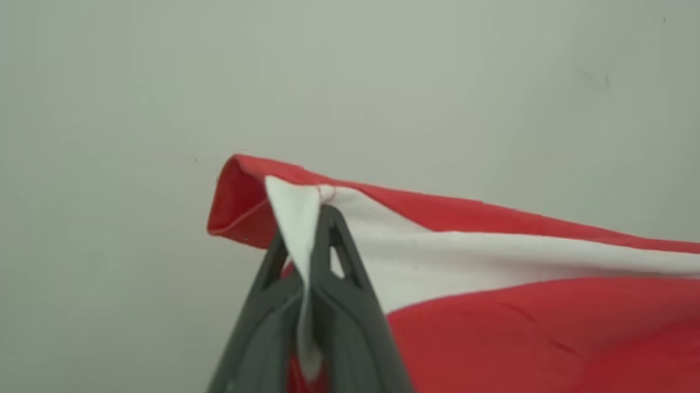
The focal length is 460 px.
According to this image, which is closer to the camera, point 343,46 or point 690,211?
point 343,46

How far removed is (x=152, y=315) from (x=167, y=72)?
233mm

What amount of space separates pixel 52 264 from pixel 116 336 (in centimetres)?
10.4

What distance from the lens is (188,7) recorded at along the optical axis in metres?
0.304

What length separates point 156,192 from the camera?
0.359 meters

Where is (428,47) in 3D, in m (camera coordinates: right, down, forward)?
(0.070, -0.134, 0.414)

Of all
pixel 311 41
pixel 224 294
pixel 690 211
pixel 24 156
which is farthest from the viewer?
pixel 690 211

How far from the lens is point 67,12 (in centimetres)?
26.5

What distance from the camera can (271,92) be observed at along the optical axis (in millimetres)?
369

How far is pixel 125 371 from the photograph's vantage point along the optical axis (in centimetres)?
42.9

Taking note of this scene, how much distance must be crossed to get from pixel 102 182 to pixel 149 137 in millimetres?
50

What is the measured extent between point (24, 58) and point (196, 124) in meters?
0.126

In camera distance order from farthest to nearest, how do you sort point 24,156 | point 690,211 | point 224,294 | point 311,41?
1. point 690,211
2. point 224,294
3. point 311,41
4. point 24,156

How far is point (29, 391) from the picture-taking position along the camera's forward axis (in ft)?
1.246

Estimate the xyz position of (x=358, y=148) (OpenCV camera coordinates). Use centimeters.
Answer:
(0.7, -4.6, 43.8)

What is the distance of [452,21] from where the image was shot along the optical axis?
410mm

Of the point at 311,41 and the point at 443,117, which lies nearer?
the point at 311,41

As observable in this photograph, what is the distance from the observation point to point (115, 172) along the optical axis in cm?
33.3

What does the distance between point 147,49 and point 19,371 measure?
301mm

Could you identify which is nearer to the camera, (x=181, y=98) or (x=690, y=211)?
(x=181, y=98)

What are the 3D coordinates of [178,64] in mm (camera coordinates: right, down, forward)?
(-127, -98, 320)

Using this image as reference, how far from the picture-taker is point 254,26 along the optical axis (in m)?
0.335

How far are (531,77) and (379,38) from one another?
7.20 inches
